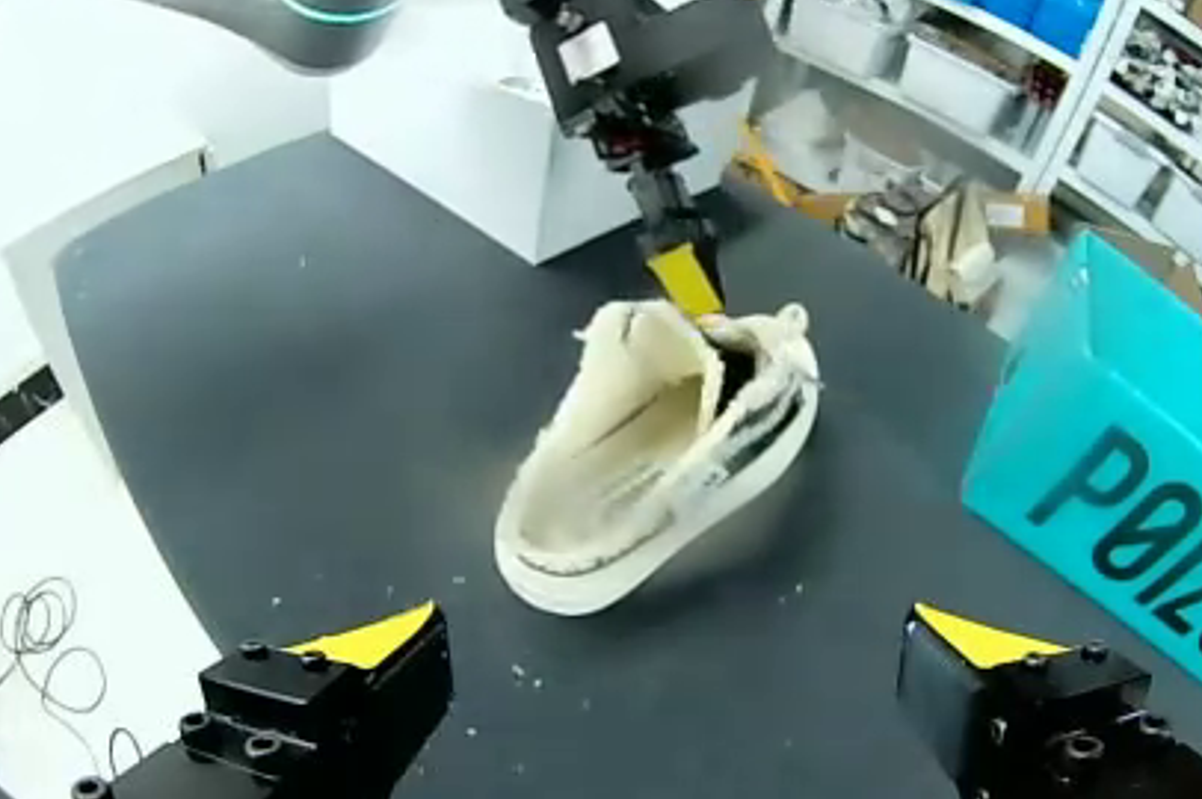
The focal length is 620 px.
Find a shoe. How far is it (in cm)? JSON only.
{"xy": [620, 474], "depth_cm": 34.2}
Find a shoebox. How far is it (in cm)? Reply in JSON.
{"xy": [1182, 528], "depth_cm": 31.6}
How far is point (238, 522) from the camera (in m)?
0.29
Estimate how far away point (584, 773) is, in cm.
25.0
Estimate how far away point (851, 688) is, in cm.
31.0
